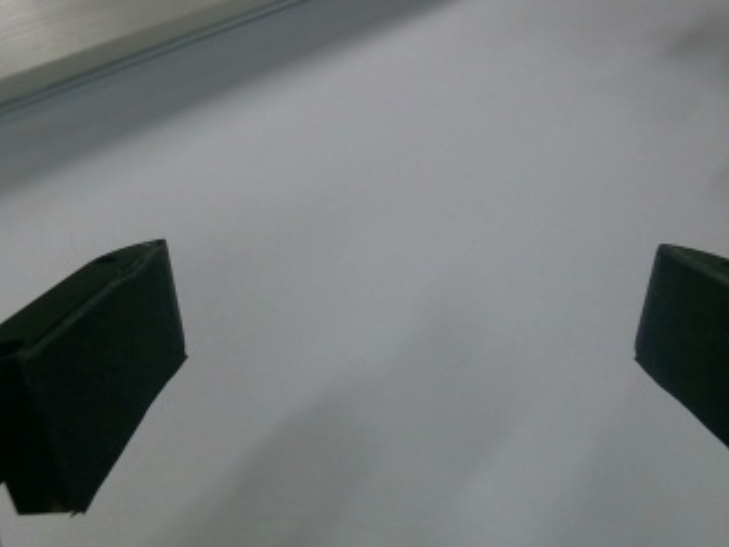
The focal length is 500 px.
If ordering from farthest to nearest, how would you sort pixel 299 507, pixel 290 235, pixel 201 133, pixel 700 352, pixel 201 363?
1. pixel 201 133
2. pixel 290 235
3. pixel 201 363
4. pixel 299 507
5. pixel 700 352

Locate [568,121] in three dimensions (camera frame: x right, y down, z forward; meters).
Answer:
(0.101, -0.075, 0.242)

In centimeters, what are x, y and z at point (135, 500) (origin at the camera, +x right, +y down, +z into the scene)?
(-5.9, 5.9, 12.9)

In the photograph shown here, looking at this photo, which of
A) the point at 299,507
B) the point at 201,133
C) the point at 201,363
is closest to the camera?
the point at 299,507

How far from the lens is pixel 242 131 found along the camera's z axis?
0.700ft

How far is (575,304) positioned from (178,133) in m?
0.172

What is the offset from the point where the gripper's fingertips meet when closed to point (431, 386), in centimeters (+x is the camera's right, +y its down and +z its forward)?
(0.9, 3.3, 4.4)

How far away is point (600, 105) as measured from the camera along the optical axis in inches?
9.93

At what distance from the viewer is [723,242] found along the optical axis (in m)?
0.205

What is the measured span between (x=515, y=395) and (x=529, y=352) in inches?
0.68

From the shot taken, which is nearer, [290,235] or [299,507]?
[299,507]

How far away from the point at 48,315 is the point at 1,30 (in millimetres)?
218

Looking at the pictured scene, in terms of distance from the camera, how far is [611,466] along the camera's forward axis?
145mm

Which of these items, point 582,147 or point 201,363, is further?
point 582,147

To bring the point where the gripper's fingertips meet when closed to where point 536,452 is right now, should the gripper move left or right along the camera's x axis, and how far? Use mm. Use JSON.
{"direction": "right", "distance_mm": 39}

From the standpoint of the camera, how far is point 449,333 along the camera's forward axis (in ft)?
0.546

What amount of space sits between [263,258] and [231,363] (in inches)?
1.60

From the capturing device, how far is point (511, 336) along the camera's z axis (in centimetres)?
16.8

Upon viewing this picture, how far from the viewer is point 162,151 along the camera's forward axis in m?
0.201

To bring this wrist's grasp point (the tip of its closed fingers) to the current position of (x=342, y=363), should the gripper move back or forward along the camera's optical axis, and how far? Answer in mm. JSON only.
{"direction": "forward", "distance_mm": 45}

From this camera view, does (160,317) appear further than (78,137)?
No

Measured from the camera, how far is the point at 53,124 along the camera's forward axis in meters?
0.204

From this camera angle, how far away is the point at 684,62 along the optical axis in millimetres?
286

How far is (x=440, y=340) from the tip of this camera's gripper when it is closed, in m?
0.058

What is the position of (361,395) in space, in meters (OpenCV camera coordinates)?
(-0.001, 0.037, 0.151)

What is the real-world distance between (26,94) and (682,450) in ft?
0.906
